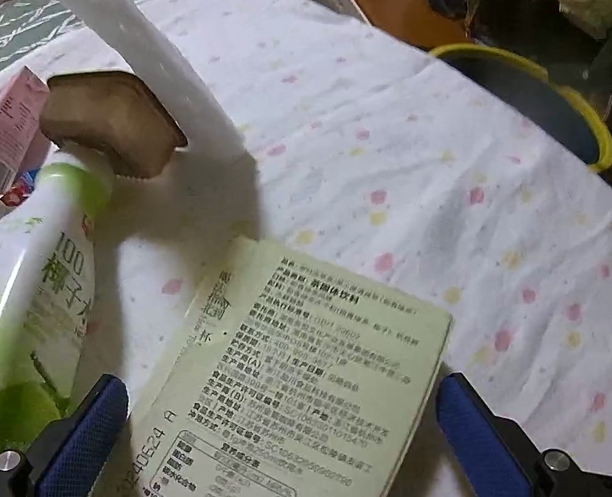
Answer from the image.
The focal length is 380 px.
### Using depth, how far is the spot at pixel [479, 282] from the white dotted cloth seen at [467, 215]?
3.8 cm

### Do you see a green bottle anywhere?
Yep

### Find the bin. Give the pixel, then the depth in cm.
[585, 116], 35.1 cm

